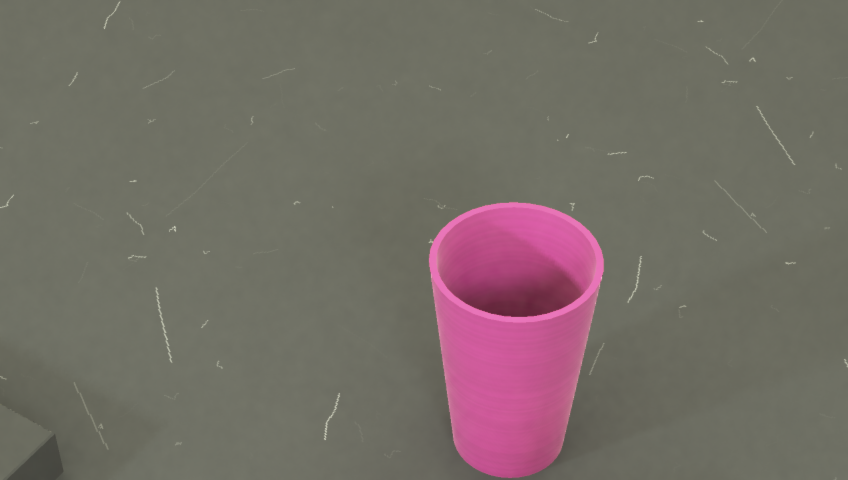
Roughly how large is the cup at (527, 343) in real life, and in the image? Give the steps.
True span ≈ 12.2 cm
Opposite edges: (508, 203), (544, 467)
Apparent span = √((544 - 508)² + (467 - 203)²) = 266 px
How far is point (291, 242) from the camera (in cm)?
87.3
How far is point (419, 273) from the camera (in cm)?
85.6
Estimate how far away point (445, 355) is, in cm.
72.5
